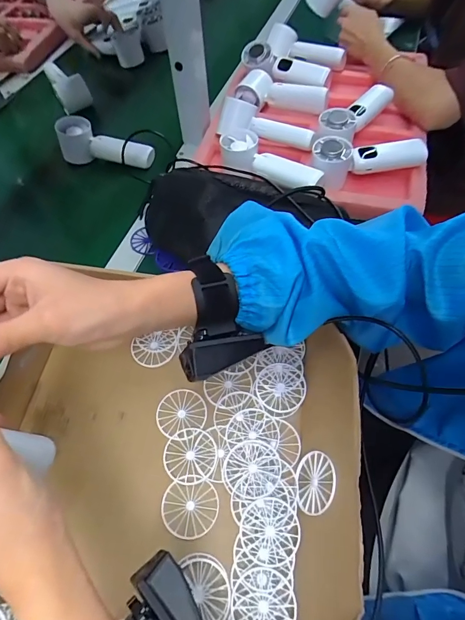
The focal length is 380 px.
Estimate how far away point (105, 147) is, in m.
0.584
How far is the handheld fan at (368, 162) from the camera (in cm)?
52.7
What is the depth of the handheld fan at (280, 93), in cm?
63.5
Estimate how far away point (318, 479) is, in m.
0.326
